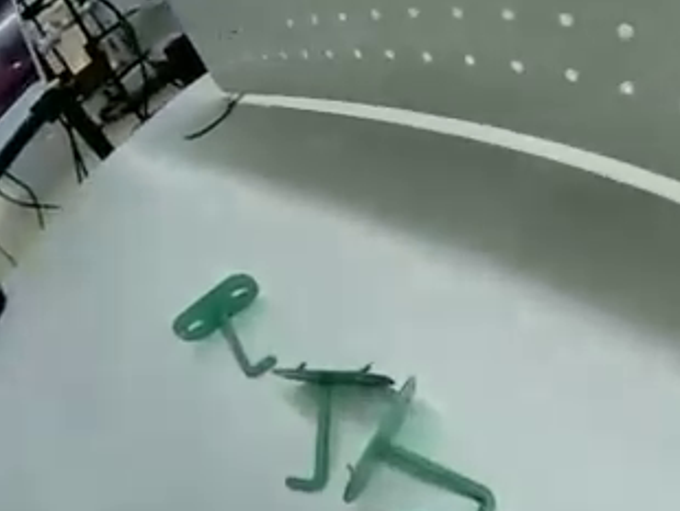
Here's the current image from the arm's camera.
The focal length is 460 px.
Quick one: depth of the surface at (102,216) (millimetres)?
~392 mm
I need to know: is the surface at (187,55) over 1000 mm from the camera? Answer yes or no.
yes
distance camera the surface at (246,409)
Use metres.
~0.179 m
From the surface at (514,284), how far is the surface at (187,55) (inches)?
~100.2 in
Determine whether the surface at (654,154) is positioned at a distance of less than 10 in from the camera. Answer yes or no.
yes
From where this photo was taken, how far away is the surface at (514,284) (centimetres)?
~16.7 cm
